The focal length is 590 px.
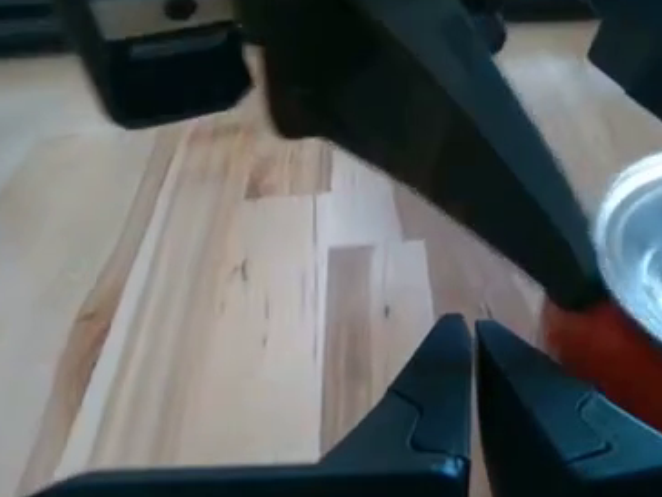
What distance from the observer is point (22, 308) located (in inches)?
10.71

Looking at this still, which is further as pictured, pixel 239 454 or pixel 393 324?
pixel 393 324

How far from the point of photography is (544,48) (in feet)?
1.263

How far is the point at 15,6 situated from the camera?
1.554ft

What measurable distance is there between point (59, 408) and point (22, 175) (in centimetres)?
16.5

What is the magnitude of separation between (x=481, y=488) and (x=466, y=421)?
0.136m

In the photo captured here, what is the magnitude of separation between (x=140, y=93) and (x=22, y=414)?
15.0cm

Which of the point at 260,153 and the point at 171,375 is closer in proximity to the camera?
the point at 171,375

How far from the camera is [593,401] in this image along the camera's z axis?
67 millimetres

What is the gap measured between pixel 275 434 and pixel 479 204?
139mm

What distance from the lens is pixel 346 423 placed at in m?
0.208

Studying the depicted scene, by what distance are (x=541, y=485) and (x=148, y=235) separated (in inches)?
10.20

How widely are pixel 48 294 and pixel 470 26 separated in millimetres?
238

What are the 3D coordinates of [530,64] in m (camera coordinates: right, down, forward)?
(0.131, -0.121, 0.371)

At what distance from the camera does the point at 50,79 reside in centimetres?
42.8

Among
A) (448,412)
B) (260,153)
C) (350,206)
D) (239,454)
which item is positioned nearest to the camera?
(448,412)

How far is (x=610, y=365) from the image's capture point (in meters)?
0.081

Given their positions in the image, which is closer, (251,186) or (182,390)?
(182,390)

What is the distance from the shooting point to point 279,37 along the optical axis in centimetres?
11.0

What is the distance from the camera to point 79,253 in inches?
11.53

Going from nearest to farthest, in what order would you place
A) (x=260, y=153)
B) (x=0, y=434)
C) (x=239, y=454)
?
(x=239, y=454) < (x=0, y=434) < (x=260, y=153)

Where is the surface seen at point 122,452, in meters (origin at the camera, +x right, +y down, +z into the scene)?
(-0.069, 0.069, 0.215)

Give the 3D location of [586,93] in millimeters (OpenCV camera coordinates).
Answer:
(157, -95, 340)
